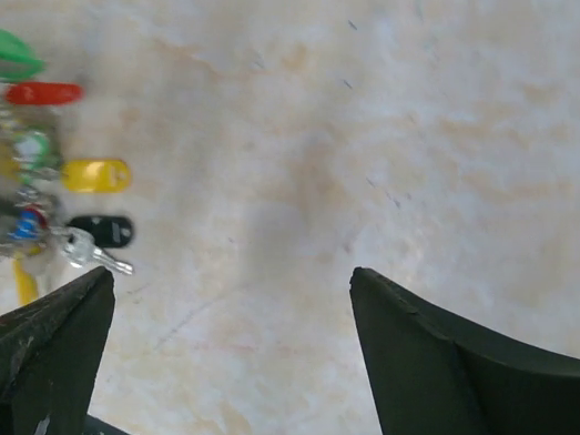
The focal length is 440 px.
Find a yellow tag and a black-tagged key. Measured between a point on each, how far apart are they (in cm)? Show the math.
Yellow tag: at (82, 174), depth ≈ 28.6 cm
Black-tagged key: at (111, 232), depth ≈ 29.2 cm
Difference in the image plane ≈ 4.2 cm
Depth difference = 29.2 - 28.6 = 0.6 cm
Straight-line distance = √(difference in the image plane² + depth difference²) = √(4.2² + 0.6²) = 4.2 cm
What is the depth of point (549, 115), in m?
0.244
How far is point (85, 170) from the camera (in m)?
0.286
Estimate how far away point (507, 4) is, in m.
0.243
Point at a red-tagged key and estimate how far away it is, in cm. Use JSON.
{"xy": [28, 93], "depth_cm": 25.2}
